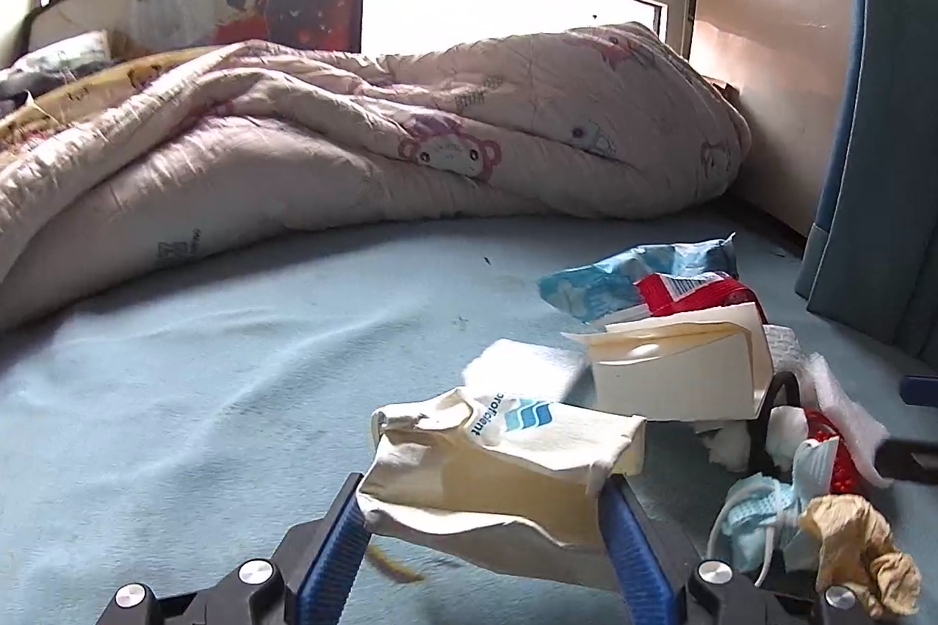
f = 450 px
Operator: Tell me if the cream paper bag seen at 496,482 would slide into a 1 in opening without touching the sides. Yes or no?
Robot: No
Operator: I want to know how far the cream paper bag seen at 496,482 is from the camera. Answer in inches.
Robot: 4.1
